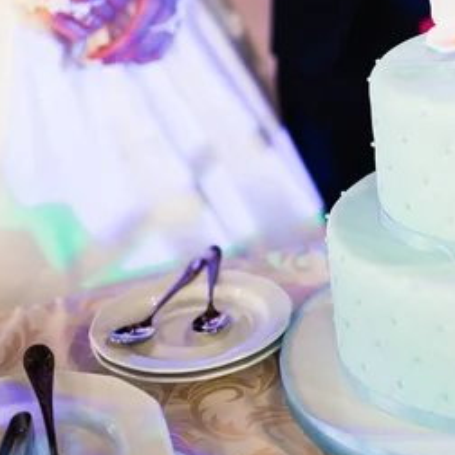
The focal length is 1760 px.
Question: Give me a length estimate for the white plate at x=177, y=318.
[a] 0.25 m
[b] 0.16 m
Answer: [b] 0.16 m

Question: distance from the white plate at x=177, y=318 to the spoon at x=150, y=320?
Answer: 0.03 m.

